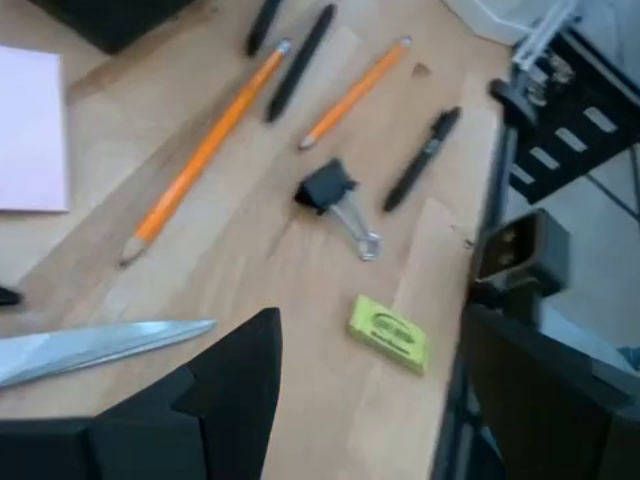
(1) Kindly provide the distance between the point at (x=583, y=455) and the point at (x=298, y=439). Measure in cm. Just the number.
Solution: 12.9
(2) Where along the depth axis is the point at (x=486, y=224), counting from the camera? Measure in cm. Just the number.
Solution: 29.7
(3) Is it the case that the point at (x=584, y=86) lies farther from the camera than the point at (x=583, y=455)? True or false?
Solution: true
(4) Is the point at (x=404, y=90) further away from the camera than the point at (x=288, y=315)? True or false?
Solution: true
